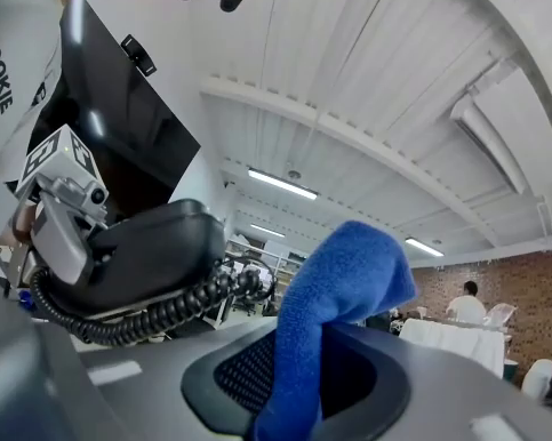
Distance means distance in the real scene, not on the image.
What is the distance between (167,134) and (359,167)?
2288 millimetres

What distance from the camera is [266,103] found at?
1.72m

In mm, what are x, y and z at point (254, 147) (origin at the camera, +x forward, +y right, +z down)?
(2775, -370, -1190)

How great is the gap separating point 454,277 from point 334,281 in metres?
4.72

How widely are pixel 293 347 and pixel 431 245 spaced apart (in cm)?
445.1

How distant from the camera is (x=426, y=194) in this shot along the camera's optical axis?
2.04 m

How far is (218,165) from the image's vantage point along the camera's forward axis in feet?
11.08

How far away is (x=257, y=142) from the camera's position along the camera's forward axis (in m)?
2.62

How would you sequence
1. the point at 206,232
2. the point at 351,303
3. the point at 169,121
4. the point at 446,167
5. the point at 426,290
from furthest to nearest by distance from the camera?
the point at 426,290, the point at 446,167, the point at 169,121, the point at 206,232, the point at 351,303

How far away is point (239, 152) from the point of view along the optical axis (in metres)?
3.03

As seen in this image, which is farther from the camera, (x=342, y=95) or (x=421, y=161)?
(x=421, y=161)

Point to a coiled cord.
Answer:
(149, 327)

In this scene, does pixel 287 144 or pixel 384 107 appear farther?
pixel 287 144

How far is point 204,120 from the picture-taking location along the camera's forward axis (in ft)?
7.33

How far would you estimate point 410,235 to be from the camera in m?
3.22

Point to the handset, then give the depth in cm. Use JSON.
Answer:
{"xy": [150, 250], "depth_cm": 9.1}

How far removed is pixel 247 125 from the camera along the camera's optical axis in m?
2.35

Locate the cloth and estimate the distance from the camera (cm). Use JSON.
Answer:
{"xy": [318, 336], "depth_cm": 7.6}

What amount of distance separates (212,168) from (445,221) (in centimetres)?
441.6

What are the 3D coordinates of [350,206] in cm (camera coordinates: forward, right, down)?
(325.9, 147.8, -30.6)
